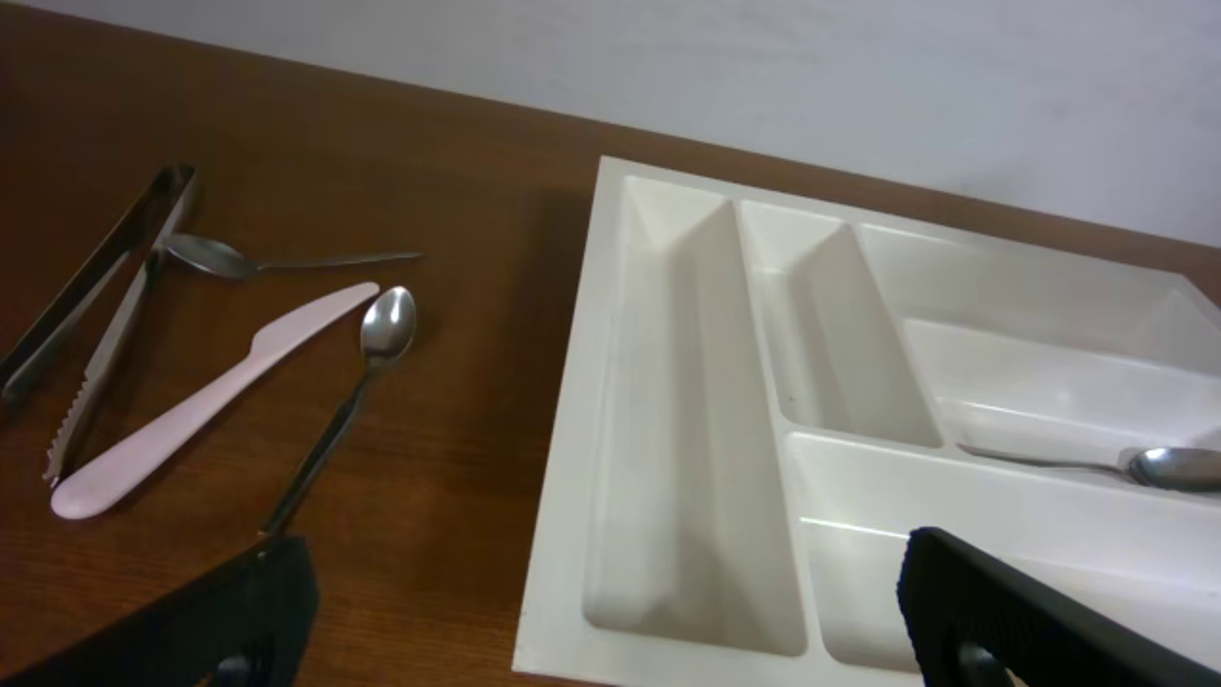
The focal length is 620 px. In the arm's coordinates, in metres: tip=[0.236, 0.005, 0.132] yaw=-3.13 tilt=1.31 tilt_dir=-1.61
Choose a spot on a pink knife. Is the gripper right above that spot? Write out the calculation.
Pink knife: at (117, 470)
Where the gripper would land: below the image
Error right in the image ≈ -0.167 m
Error up in the image ≈ 0.093 m
Image right, in the arm's axes = (cos(yaw), sin(yaw)) = (cos(-3.13), sin(-3.13)) = (-1.000, -0.012)
Image up, in the arm's axes = (-sin(yaw), cos(yaw)) = (0.012, -1.000)
Move = error right × image right + error up × image up = -0.167 × (-1.000, -0.012) + 0.093 × (0.012, -1.000) = (0.168, -0.091) m
Target = tip + move = (0.236, 0.005) + (0.168, -0.091) = (0.404, -0.086) m
Length of the move = √(0.168² + (-0.091)²) = 0.191 m
Lined up (within 0.02 m)? 0.191 ≥ 0.02, so no
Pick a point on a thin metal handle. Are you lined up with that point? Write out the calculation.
Thin metal handle: at (311, 466)
Where the gripper would land: below the image
Error right in the image ≈ -0.102 m
Error up in the image ≈ 0.109 m
Image right, in the arm's axes = (cos(yaw), sin(yaw)) = (cos(-3.13), sin(-3.13)) = (-1.000, -0.012)
Image up, in the arm's axes = (-sin(yaw), cos(yaw)) = (0.012, -1.000)
Move = error right × image right + error up × image up = -0.102 × (-1.000, -0.012) + 0.109 × (0.012, -1.000) = (0.103, -0.108) m
Target = tip + move = (0.236, 0.005) + (0.103, -0.108) = (0.339, -0.103) m
Length of the move = √(0.103² + (-0.108)²) = 0.149 m
Lined up (within 0.02 m)? 0.149 ≥ 0.02, so no
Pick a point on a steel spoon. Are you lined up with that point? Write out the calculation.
Steel spoon: at (1168, 468)
Where the gripper would land: below the image
Error right in the image ≈ 0.343 m
Error up in the image ≈ 0.167 m
Image right, in the arm's axes = (cos(yaw), sin(yaw)) = (cos(-3.13), sin(-3.13)) = (-1.000, -0.012)
Image up, in the arm's axes = (-sin(yaw), cos(yaw)) = (0.012, -1.000)
Move = error right × image right + error up × image up = 0.343 × (-1.000, -0.012) + 0.167 × (0.012, -1.000) = (-0.341, -0.171) m
Target = tip + move = (0.236, 0.005) + (-0.341, -0.171) = (-0.105, -0.166) m
Length of the move = √((-0.341)² + (-0.171)²) = 0.381 m
Lined up (within 0.02 m)? 0.381 ≥ 0.02, so no
